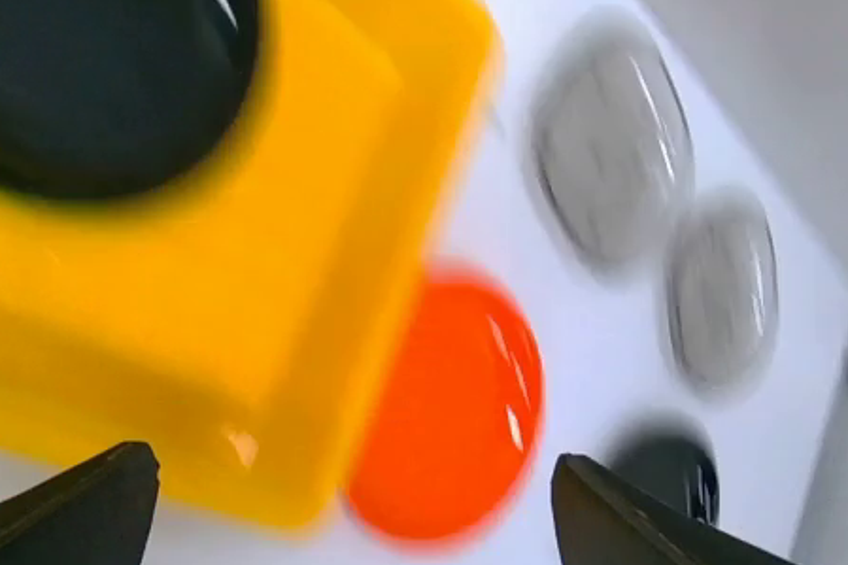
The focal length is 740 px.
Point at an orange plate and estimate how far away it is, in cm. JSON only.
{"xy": [456, 412], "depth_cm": 41.7}
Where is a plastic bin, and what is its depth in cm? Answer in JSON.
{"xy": [248, 280], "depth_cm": 33.3}
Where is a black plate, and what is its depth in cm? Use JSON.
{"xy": [50, 44], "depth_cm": 25.0}
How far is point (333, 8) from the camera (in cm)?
34.4
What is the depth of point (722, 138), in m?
0.566
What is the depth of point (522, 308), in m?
0.448
